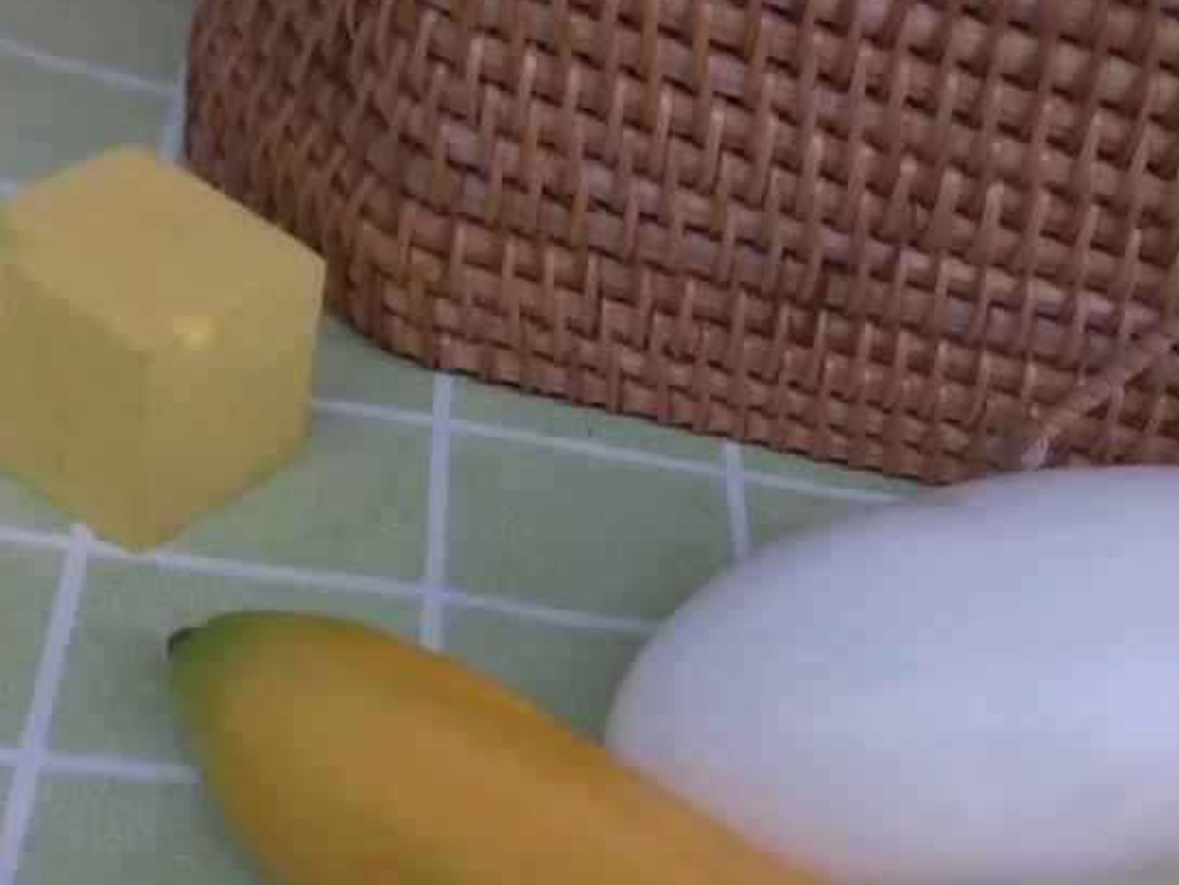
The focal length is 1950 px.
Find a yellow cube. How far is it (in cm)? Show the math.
Position in the image: (133, 321)
Endpoints: (43, 495), (228, 200)
Size in the image = sqrt((228 - 43)**2 + (495 - 200)**2) = 348 px
Physical size ~ 5.0 cm
Depth = focal length * physical size / size in the image = 1950 * 5.0 / 348 = 28.0 cm
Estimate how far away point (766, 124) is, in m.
0.29
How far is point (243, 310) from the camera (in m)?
0.27
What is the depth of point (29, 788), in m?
0.25
